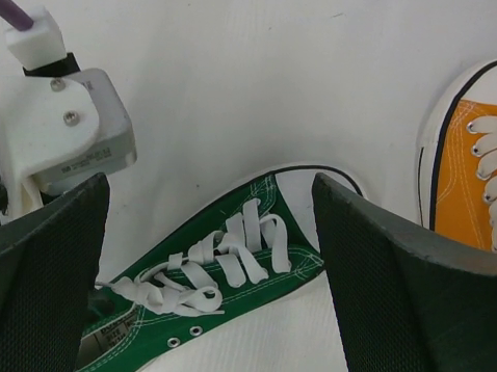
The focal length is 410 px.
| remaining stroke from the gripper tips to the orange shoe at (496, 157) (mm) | 75 |
